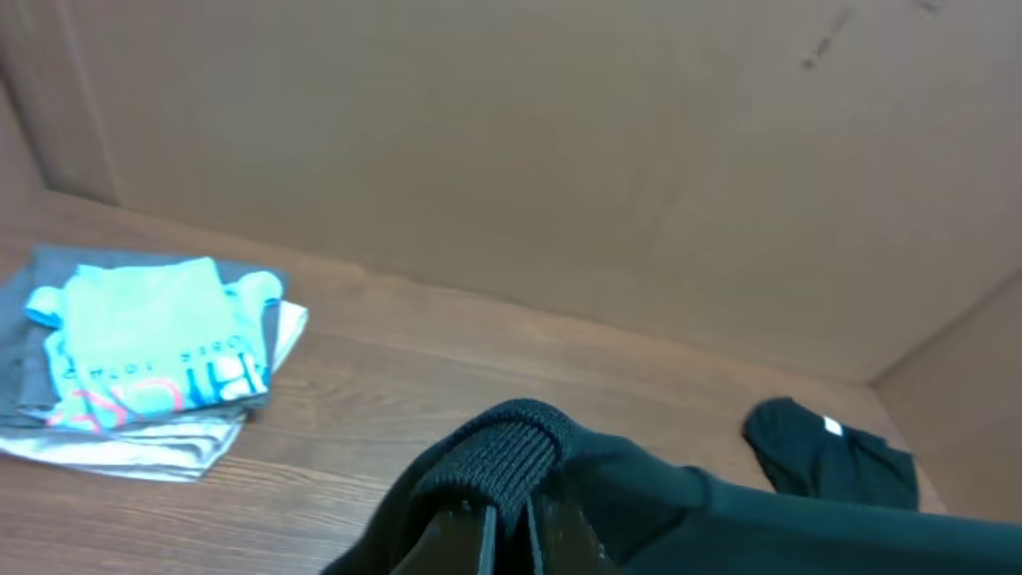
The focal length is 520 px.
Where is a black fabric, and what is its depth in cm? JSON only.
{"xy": [824, 465], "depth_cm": 89.7}
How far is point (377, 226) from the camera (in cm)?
82.4
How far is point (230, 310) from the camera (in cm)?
62.4
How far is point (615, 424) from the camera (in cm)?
83.3
